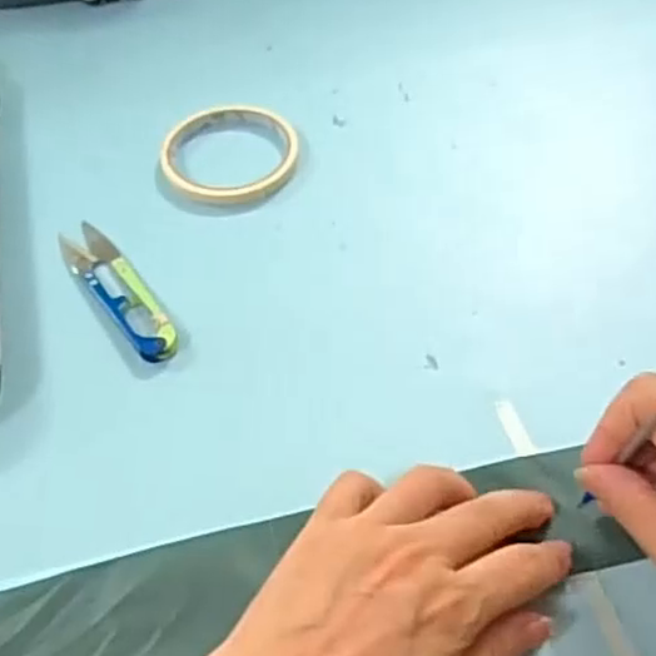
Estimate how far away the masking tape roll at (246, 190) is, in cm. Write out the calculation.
Edge pixels: (158, 156), (299, 156)
Real span ≈ 9.2 cm
Apparent span = 299 − 158 = 141 px
Focal length ≈ 840 px
Depth = focal length × real span / apparent span = 840 × 9.2 / 141 = 54.8 cm
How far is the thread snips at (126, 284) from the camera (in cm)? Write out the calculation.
Edge pixels: (62, 236), (168, 361)
Real span ≈ 9.3 cm
Apparent span = √((168 − 62)² + (361 − 236)²) = 164 px
Depth = focal length × real span / apparent span = 840 × 9.3 / 164 = 47.6 cm
